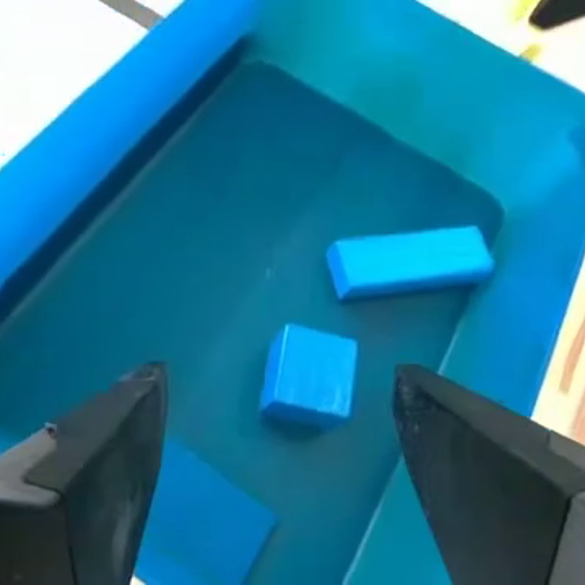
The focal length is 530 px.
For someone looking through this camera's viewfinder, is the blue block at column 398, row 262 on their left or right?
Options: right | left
right
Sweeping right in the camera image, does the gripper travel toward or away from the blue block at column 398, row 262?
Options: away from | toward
toward
